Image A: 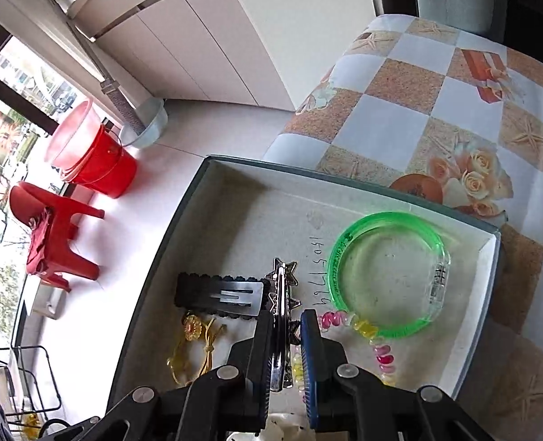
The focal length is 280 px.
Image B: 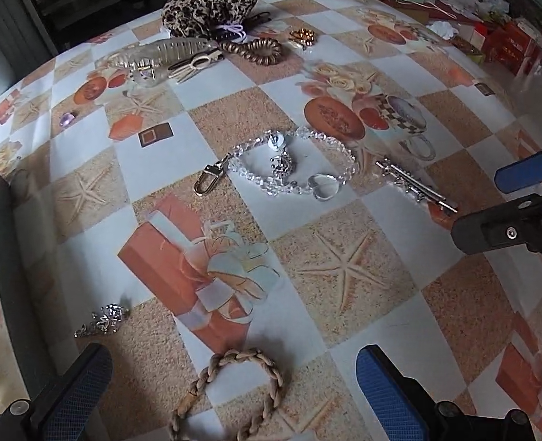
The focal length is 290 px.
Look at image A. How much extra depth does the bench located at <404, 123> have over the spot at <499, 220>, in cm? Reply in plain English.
About 5.5 cm.
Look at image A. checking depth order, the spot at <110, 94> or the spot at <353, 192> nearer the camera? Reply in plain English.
The spot at <353, 192> is in front.
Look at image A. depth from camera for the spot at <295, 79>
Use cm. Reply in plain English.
Looks like 55.4 cm.
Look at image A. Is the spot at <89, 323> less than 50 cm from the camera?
no
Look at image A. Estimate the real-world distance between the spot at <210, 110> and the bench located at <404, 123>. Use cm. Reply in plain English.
118.3 cm
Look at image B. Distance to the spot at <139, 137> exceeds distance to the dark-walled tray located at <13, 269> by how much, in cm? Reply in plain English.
The spot at <139, 137> is 6.7 cm farther back.
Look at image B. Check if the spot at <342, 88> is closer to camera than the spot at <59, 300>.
no
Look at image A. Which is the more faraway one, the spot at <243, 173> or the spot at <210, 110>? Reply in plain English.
I think the spot at <210, 110>.
